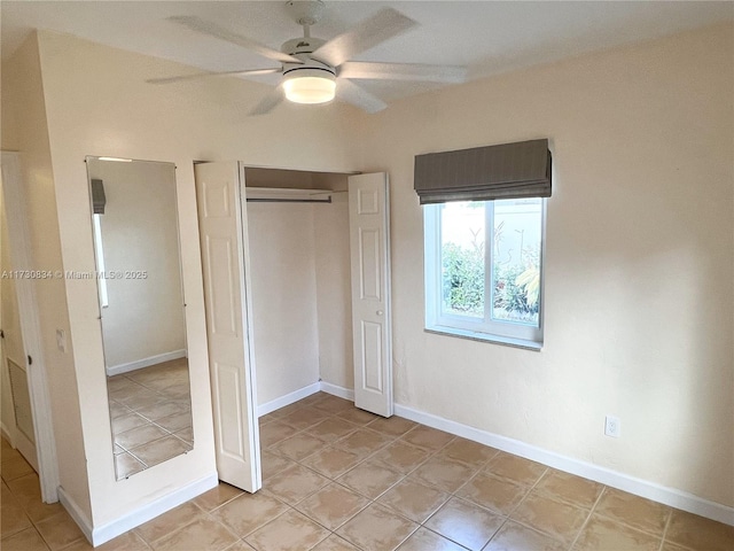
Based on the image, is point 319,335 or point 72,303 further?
point 319,335

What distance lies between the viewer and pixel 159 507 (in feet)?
8.66

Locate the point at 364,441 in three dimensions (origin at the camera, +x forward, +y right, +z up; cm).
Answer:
(344, -2, -125)

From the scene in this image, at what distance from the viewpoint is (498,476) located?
2922 millimetres

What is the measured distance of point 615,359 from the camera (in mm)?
2701

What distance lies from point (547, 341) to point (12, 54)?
3.45 meters

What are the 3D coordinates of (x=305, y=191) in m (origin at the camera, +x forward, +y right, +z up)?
(4.05, -0.54, 0.75)

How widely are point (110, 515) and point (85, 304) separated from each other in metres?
1.15

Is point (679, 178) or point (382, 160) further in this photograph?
point (382, 160)

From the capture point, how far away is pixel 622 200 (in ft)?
8.53

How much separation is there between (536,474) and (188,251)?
8.47ft

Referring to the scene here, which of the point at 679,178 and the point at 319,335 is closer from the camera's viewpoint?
the point at 679,178

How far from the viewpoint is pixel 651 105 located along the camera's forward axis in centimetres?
246

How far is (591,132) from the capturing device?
2.67 meters

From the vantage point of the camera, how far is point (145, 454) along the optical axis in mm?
2602

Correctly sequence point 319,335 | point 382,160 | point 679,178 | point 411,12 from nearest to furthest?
point 411,12
point 679,178
point 382,160
point 319,335

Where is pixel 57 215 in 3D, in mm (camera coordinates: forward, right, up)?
(2223, -1506, 293)

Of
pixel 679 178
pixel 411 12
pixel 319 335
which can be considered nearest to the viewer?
pixel 411 12

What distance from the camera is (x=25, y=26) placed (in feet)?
6.84

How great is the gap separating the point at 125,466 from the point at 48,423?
0.65m

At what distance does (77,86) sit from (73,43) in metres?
0.20

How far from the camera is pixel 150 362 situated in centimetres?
263

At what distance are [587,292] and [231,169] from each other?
2224mm
